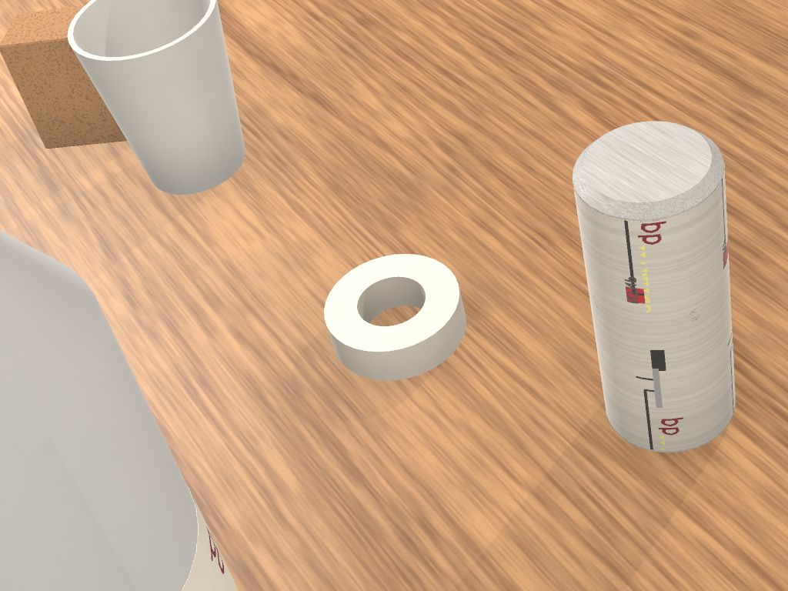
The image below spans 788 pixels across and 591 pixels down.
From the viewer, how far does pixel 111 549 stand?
33.6cm

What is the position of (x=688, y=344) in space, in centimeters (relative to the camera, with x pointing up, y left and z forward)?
(-1.8, -11.0, 51.4)

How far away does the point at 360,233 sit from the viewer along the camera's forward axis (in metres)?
0.699

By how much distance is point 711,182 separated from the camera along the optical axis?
47.5 centimetres

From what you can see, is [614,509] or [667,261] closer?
[667,261]

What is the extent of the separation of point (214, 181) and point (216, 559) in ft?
1.256

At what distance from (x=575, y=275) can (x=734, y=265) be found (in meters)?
0.072

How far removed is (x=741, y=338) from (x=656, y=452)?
0.234 feet

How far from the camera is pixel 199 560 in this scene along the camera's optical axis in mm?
377

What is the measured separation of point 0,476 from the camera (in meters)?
0.302

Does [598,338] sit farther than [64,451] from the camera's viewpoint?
Yes

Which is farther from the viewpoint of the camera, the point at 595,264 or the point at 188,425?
the point at 188,425

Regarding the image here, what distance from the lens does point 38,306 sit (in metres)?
0.314

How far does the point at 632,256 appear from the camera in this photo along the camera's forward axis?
48.5 centimetres

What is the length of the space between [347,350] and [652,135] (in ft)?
0.611

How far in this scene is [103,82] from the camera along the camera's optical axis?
697 mm

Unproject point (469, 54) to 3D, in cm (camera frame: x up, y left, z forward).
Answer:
(13.9, -4.3, 79.4)

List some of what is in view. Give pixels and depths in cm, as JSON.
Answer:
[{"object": "can", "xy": [659, 282], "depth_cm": 49.1}]
